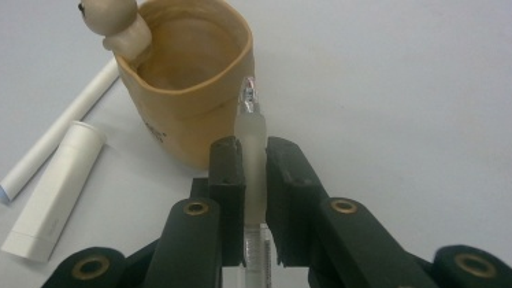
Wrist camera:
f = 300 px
the short white tube @ <36, 229> est. width: 2.4 cm
approx. length of the short white tube @ <36, 229>: 8.7 cm
